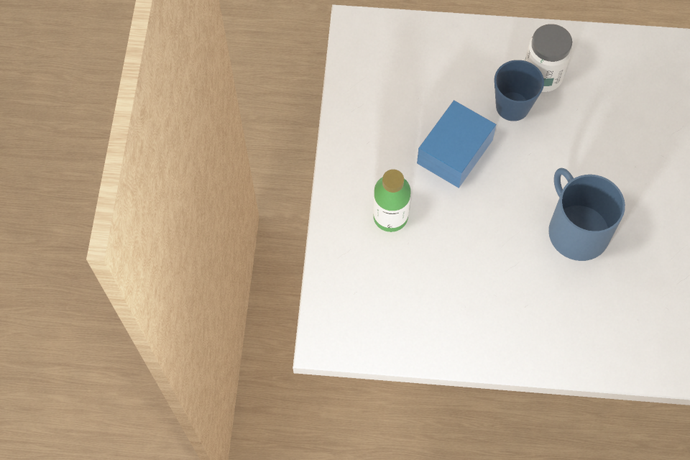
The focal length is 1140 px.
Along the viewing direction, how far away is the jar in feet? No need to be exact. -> roughly 6 feet
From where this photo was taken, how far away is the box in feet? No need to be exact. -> roughly 6 feet
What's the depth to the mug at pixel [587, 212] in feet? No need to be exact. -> roughly 6 feet
